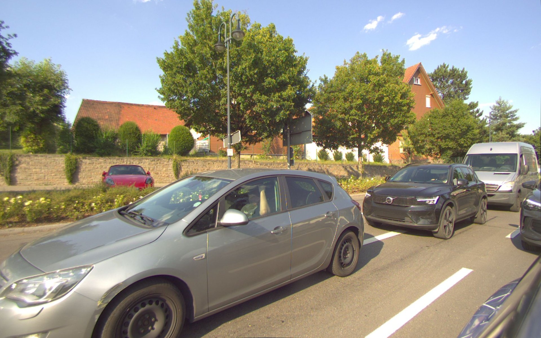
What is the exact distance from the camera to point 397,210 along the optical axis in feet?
20.1

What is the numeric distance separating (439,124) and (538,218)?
20.6 metres

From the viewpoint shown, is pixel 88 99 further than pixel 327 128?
Yes

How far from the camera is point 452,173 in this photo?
6675mm

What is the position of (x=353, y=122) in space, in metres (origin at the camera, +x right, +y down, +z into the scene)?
(5.61, -2.66, 18.09)

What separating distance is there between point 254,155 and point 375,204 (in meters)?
21.6

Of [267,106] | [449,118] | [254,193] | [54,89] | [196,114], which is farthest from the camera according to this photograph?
[449,118]

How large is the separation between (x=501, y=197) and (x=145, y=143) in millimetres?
21107

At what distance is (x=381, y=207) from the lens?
21.0 ft

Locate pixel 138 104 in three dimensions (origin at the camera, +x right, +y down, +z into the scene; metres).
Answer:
(-19.38, -8.87, 42.09)

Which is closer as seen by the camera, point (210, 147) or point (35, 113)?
point (35, 113)

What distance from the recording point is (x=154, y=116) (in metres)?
40.4

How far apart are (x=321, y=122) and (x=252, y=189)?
15704mm

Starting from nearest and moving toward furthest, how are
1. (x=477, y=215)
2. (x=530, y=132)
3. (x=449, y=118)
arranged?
(x=477, y=215) → (x=449, y=118) → (x=530, y=132)

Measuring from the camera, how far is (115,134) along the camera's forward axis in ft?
71.2

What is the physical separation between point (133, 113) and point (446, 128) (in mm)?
37885

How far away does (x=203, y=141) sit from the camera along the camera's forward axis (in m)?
25.7

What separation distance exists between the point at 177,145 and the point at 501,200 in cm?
1996

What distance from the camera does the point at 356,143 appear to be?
1995 cm

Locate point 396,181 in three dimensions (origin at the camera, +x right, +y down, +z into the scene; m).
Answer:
(3.19, 0.38, 6.92)

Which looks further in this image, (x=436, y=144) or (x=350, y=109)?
(x=436, y=144)

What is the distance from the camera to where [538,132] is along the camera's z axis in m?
38.5

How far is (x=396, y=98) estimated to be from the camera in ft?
53.7
